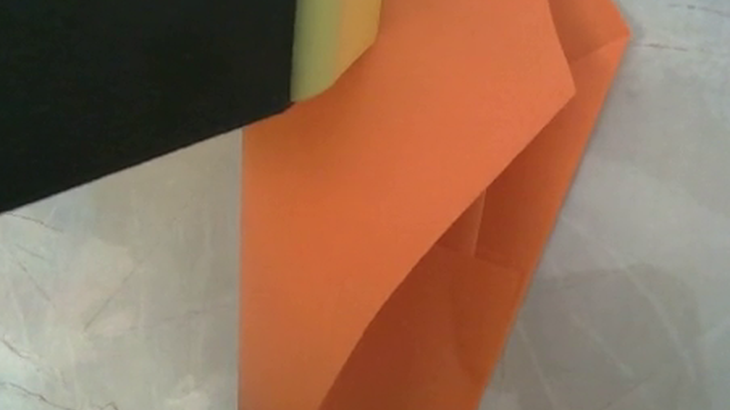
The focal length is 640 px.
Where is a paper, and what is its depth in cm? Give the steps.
Position in the image: (401, 197)
Endpoints: (244, 175), (527, 280)
Size in the image = √((527 - 244)² + (280 - 175)²) = 302 px
Real size ≈ 4.7 cm
Distance = focal length × real size / size in the image = 640 × 4.7 / 302 = 10.0 cm
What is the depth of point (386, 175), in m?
0.092
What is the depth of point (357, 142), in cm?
9.3
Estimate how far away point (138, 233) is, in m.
0.123
